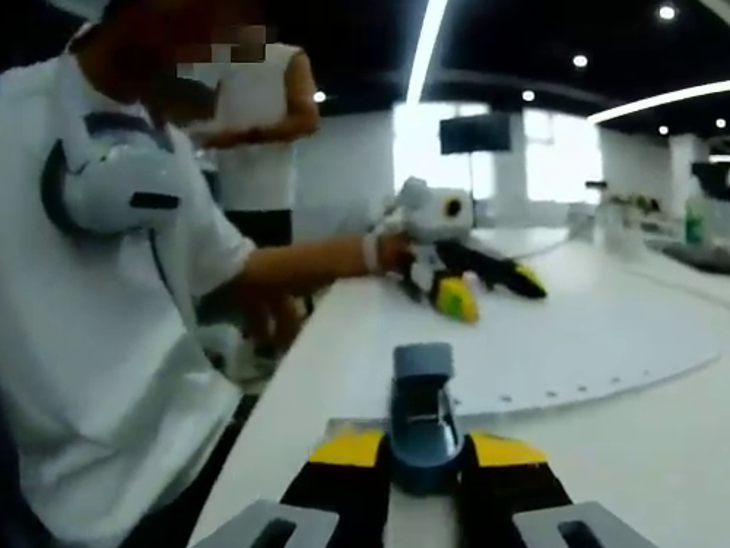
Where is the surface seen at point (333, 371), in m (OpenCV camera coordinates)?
(-0.023, 0.066, 0.204)

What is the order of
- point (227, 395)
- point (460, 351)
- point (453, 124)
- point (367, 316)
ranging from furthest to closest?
point (453, 124)
point (227, 395)
point (367, 316)
point (460, 351)

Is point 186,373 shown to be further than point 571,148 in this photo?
No

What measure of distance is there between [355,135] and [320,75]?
3.655 feet

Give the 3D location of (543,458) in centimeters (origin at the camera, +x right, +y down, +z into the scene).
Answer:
(5.2, 5.6, 7.0)

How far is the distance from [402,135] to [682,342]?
462.4 cm

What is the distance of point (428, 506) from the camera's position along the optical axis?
89 mm

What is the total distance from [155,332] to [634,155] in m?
6.215

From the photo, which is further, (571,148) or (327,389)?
(571,148)

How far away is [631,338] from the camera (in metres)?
0.175

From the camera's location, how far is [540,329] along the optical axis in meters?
0.224

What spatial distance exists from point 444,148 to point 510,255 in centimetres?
200.0

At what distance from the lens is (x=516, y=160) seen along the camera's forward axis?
13.398ft

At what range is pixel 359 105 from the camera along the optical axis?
4.198m

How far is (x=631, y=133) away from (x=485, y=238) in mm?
5545

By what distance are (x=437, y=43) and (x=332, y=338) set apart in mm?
3869

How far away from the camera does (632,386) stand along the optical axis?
0.402 feet

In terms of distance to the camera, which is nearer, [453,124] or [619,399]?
[619,399]

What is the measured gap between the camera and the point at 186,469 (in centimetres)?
21.1

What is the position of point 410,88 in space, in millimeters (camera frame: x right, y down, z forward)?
(532, -2616, 3773)

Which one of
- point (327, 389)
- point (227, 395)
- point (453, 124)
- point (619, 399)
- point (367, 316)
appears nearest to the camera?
point (619, 399)

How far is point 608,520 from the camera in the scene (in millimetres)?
35

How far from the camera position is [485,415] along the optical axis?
136mm
